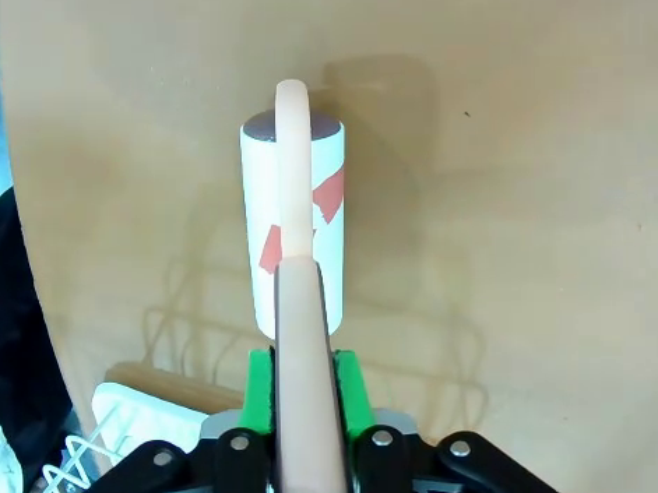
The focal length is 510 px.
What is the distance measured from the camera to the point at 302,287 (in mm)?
152

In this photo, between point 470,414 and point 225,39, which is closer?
point 225,39

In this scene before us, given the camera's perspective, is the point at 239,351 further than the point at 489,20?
Yes

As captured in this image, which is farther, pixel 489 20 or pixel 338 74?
pixel 338 74

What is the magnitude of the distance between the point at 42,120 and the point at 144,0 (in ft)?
0.36

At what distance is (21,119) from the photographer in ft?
0.90

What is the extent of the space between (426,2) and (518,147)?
7.4 centimetres

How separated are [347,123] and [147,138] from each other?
0.11 metres

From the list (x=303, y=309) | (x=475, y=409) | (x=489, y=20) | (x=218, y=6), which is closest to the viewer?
(x=303, y=309)

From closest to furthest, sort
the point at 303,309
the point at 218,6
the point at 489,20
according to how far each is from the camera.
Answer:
1. the point at 303,309
2. the point at 489,20
3. the point at 218,6

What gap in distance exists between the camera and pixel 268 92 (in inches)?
8.89

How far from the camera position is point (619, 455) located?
0.29 m

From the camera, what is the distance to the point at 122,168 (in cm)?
27.2

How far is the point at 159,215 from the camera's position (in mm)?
282

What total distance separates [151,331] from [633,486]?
375mm

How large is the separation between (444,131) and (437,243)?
2.26 inches

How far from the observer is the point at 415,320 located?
272 mm

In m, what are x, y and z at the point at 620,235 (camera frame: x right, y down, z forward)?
(0.139, -0.005, 0.214)

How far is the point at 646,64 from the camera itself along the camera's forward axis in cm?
17.2

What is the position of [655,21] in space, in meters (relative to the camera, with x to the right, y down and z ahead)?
(0.133, -0.091, 0.161)

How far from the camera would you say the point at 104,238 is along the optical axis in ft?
1.00

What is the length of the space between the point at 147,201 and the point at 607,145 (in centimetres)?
24.2

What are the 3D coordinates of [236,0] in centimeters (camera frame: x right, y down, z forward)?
(-4.1, -10.9, 20.5)
